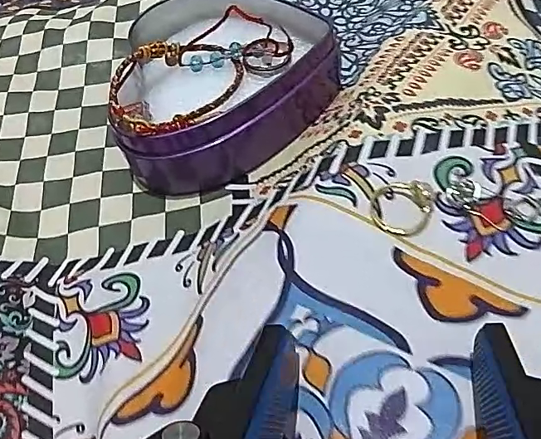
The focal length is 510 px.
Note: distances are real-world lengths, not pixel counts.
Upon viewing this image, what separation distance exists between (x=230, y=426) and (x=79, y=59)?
0.771 ft

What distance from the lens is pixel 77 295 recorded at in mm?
181

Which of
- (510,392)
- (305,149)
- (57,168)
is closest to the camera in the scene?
(510,392)

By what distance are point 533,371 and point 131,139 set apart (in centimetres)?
15.9

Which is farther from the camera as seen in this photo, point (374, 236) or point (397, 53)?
point (397, 53)

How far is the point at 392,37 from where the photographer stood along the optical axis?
0.229 metres

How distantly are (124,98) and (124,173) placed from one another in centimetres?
3.5

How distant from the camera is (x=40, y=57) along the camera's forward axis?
0.849ft

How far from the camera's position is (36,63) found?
258 millimetres

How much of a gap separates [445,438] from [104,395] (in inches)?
3.99

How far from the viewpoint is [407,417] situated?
11.4cm

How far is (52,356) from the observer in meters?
0.167

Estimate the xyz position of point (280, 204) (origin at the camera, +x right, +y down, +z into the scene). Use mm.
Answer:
(4, -5, 178)

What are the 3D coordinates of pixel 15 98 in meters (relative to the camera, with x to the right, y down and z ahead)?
(-0.139, -0.061, 0.243)

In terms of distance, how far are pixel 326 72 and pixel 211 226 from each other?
3.19 inches

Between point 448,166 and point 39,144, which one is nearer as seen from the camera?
point 448,166

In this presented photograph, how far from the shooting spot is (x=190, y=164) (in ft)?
0.648

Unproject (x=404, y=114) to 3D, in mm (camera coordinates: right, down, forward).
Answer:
(50, -40, 187)

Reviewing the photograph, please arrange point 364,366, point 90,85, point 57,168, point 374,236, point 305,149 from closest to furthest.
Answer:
point 364,366
point 374,236
point 305,149
point 57,168
point 90,85

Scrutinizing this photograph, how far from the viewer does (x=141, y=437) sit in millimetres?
132

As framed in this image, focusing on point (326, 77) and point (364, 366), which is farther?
point (326, 77)

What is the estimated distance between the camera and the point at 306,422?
0.388 feet

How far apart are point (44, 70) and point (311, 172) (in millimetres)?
175
